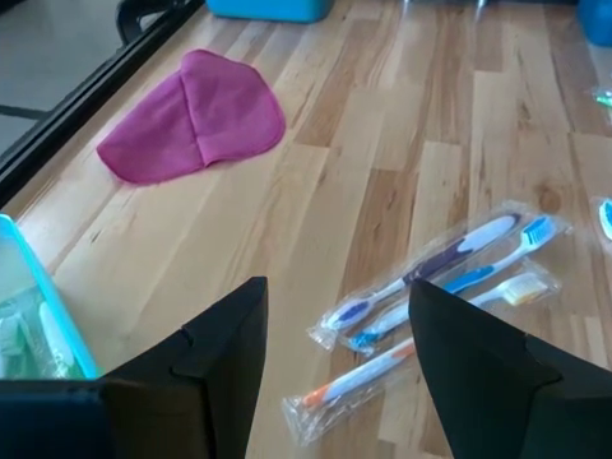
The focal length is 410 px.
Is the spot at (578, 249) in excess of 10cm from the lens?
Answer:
yes
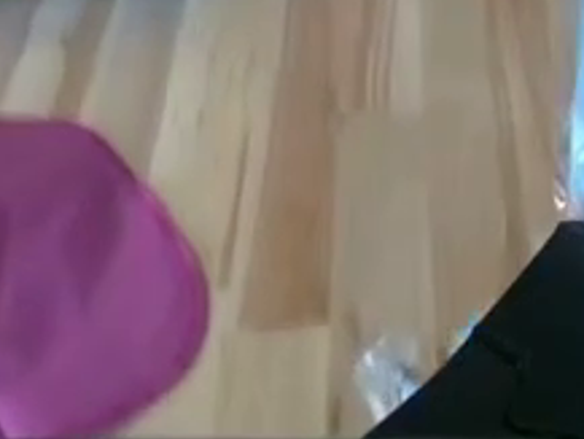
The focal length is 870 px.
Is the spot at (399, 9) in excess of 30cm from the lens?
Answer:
yes
